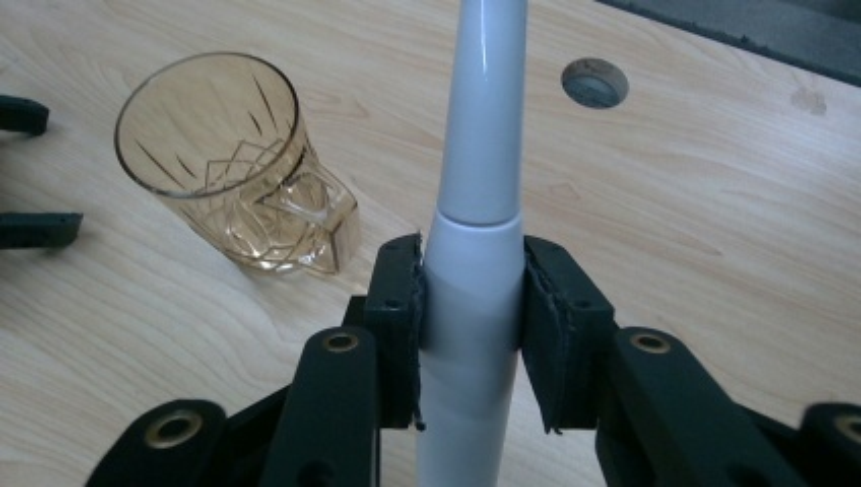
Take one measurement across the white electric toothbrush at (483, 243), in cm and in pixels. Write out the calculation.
Physical size ≈ 1.8 cm
Opposite edges: (430, 241), (523, 245)
Size in the image = √((523 − 430)² + (245 − 241)²) = 93 px
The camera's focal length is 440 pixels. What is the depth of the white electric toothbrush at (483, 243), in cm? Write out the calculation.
Depth = focal length × physical size ÷ size in the image = 440 × 1.8 ÷ 93 = 8.5 cm
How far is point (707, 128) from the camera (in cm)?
31.1
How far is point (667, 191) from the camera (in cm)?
29.1
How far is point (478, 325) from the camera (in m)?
0.088
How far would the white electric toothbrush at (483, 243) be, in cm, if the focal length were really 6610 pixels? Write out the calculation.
Depth = focal length × physical size ÷ size in the image = 6610 × 1.8 ÷ 93 = 127.9 cm
